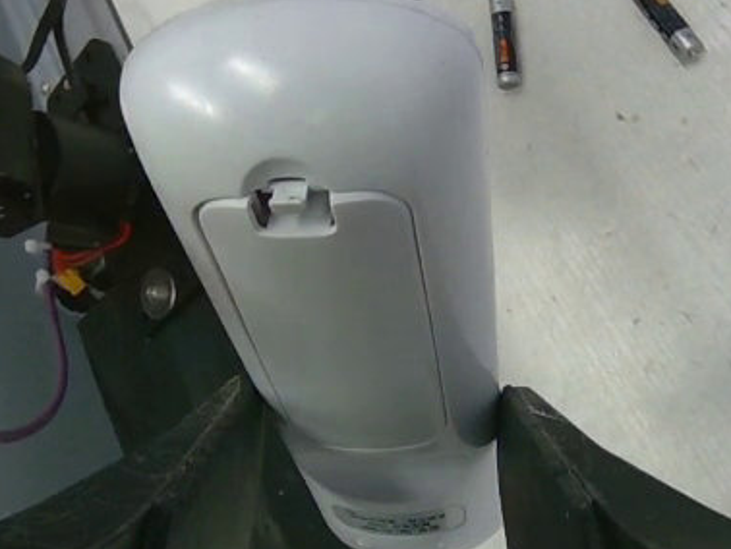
The estimated depth of the point at <488, 22> from the camera is 35 centimeters.
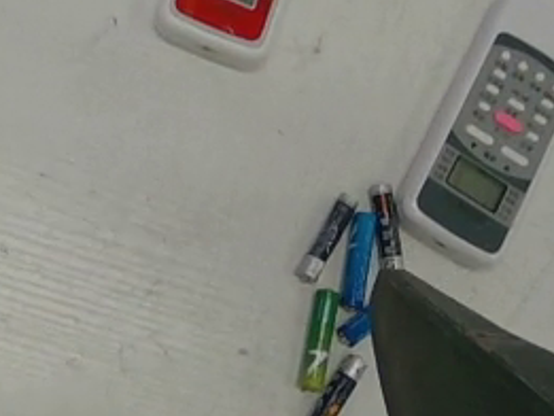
The estimated depth of the point at <168, 234> from the camera is 36 centimeters.
